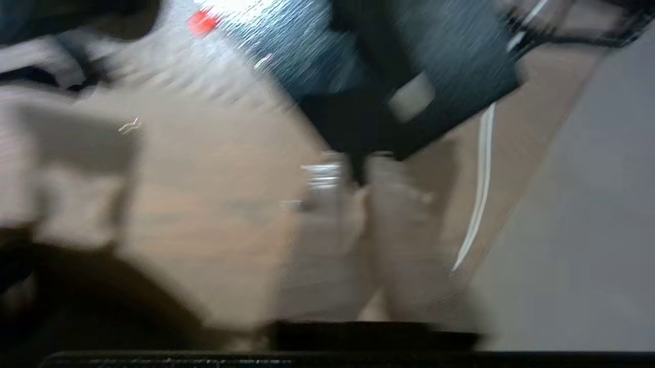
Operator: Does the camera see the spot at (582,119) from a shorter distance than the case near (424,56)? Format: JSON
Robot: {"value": false}
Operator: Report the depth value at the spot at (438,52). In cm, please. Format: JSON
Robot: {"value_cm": 26.0}
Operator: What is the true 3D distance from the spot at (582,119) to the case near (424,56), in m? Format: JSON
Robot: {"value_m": 0.289}
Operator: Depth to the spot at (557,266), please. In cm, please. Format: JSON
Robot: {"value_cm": 42.5}
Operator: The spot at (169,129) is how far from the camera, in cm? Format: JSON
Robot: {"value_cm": 41.1}
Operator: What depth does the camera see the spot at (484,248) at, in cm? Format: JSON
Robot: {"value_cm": 56.5}
